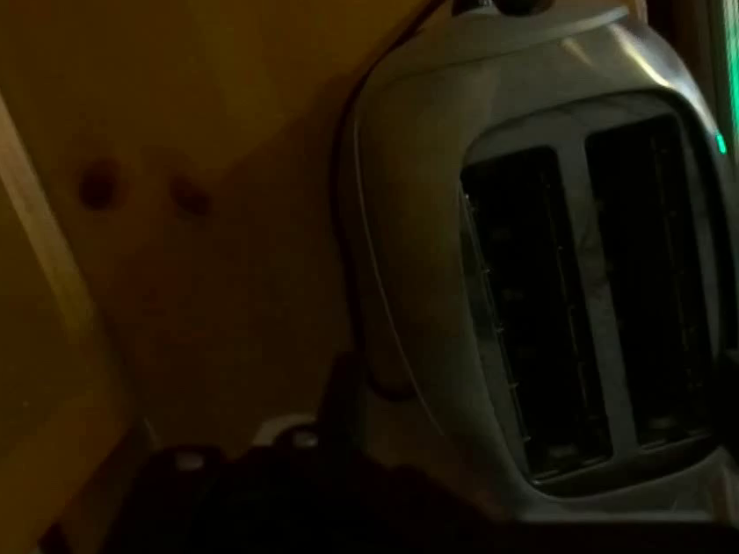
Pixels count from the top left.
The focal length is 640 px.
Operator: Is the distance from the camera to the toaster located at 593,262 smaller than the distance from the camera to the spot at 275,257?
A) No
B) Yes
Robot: B
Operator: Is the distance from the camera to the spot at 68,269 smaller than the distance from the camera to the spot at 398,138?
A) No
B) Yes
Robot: A
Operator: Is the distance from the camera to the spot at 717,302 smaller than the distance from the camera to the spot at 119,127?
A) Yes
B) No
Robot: A
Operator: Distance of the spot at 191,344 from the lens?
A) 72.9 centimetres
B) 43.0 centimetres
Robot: B
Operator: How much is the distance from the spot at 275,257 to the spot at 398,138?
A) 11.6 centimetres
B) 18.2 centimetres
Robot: B
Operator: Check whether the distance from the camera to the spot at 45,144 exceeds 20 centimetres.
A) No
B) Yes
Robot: B
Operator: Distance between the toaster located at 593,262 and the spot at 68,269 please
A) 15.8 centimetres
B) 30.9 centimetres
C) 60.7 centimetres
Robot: B
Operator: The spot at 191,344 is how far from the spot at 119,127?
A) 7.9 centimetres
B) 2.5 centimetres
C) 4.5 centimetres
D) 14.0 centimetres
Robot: D
